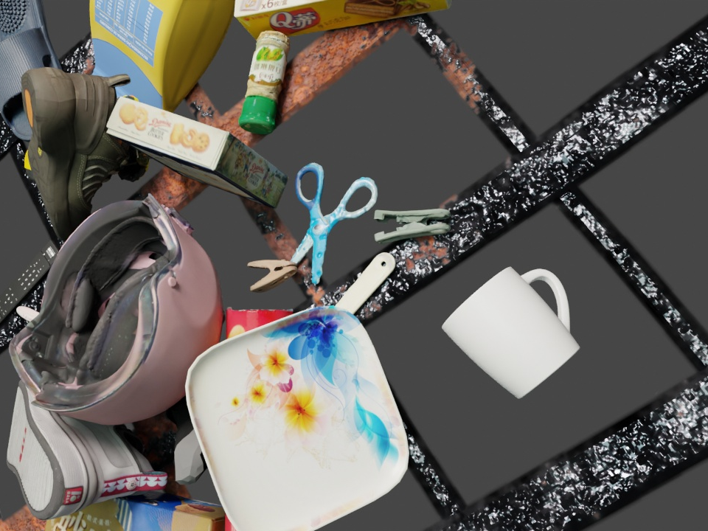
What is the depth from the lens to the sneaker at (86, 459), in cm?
74.0
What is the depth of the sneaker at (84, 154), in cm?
79.2
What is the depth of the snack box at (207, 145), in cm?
71.9
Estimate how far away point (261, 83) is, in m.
0.743
